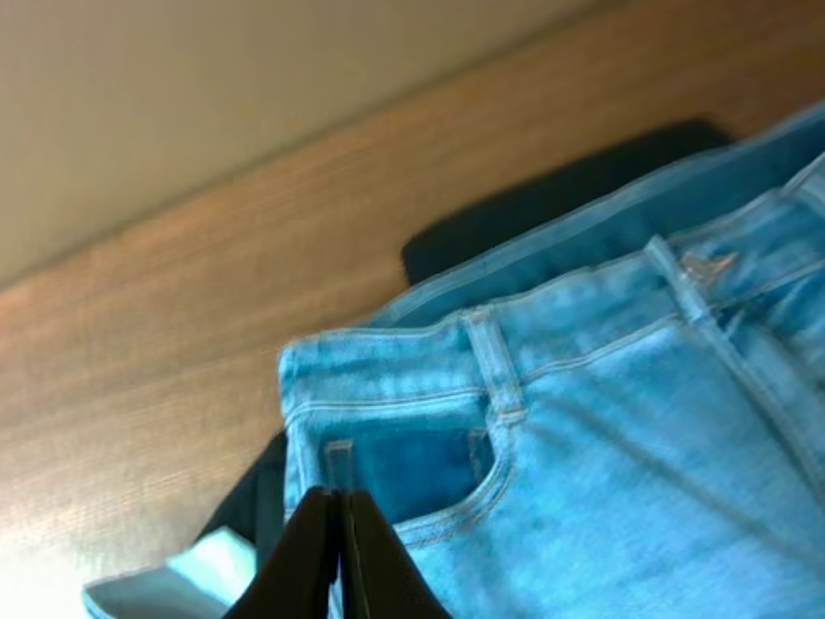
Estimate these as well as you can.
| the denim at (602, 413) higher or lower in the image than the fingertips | higher |
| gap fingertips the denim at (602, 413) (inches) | 6.7 |
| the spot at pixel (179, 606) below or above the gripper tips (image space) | below |
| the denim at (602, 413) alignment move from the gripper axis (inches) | 4.2 right, 2.5 down |
